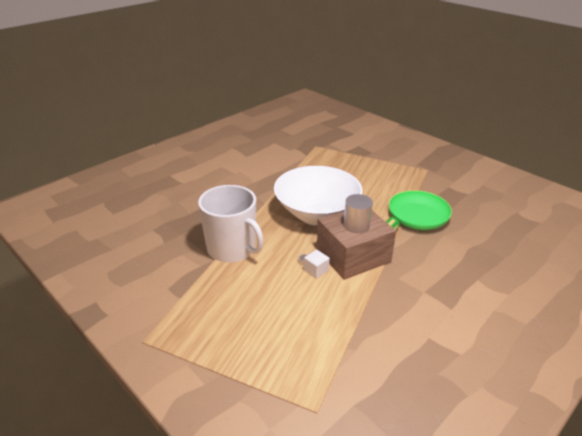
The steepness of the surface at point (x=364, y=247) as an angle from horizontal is 89 deg.
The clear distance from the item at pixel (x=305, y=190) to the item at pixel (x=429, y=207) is 6.8 centimetres.
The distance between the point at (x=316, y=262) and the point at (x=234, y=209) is 19.0 centimetres.
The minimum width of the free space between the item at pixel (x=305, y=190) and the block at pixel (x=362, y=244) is 0.9 centimetres.
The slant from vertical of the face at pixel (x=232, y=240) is 3 deg.
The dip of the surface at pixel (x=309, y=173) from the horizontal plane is 60 deg.
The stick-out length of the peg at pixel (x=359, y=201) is 4.9 centimetres.
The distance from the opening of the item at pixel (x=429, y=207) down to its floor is 2.0 centimetres.
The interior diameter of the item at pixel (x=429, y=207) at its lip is 11.7 centimetres.
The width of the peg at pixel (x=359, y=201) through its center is 4.6 centimetres.
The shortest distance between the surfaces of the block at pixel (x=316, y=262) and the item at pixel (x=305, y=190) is 6.9 centimetres.
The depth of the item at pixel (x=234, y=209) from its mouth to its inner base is 9.6 centimetres.
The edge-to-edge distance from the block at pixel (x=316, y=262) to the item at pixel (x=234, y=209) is 7.2 centimetres.
